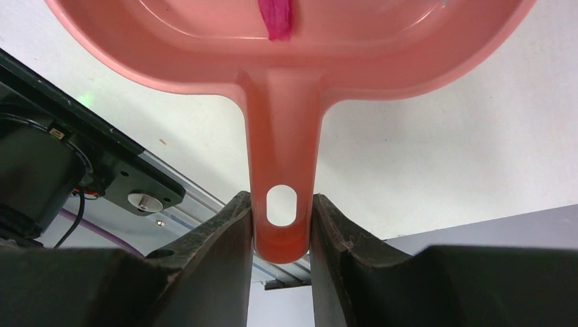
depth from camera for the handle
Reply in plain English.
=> About 4.0 in from the camera.
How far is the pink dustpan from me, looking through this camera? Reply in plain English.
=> Estimated at 4.3 in.
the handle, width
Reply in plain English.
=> About 1.0 in, judging by the image.
